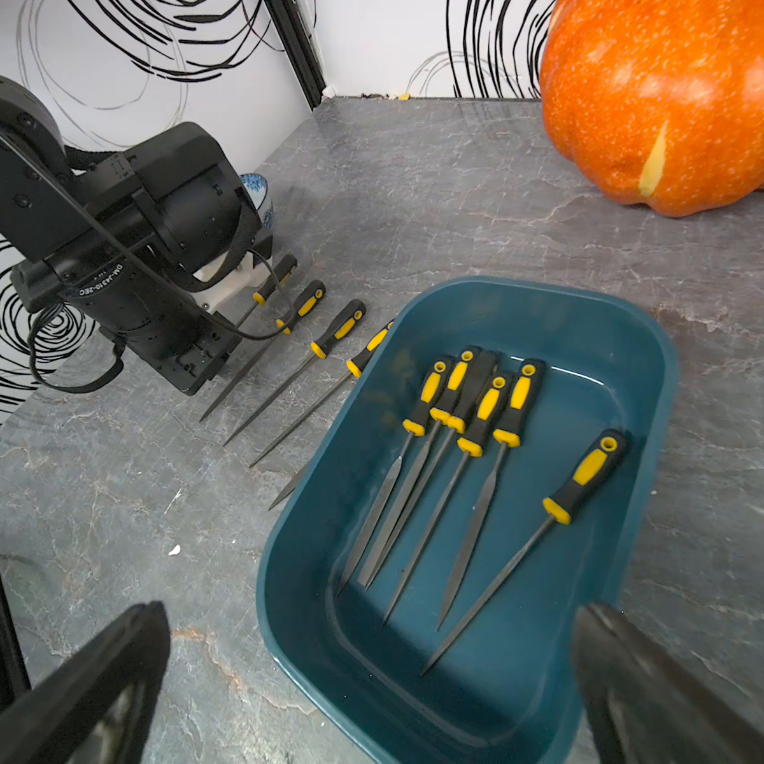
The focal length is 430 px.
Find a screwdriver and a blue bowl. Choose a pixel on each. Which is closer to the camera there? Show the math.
Screwdriver: at (596, 465), depth ≈ 24.5 cm
Blue bowl: at (494, 707), depth ≈ 21.8 cm
Compare the depths: 21.8 < 24.5
Answer: blue bowl
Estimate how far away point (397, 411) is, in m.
0.311
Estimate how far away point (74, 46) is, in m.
0.518
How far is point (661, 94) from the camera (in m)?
0.261
